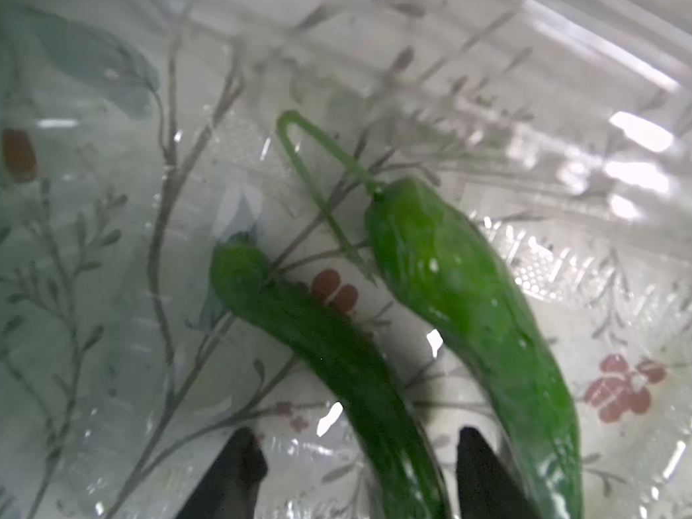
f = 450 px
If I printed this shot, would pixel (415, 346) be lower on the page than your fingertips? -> No.
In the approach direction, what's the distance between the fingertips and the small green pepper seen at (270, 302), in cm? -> Approx. 1.2 centimeters.
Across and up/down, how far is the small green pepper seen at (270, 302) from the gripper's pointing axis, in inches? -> Left: 0.7 inches; up: 1.1 inches.
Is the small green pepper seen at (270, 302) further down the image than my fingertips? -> No.
